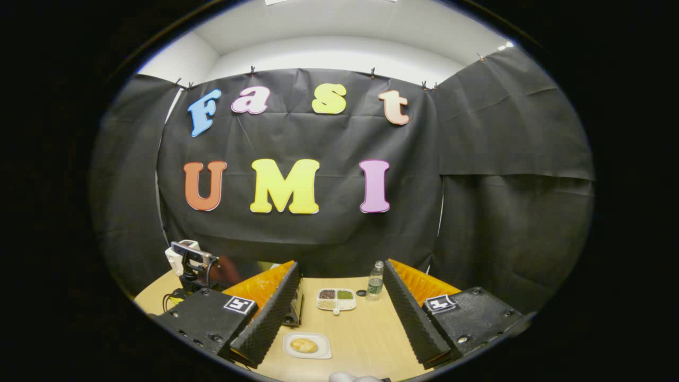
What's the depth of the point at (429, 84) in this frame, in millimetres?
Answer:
870 mm
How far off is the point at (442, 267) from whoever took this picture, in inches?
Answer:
31.5 in
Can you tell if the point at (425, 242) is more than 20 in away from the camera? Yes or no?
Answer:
yes
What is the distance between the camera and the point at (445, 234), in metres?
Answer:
0.834 m
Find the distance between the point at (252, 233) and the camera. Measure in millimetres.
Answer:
773 mm
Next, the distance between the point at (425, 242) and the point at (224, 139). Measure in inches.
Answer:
52.9 in
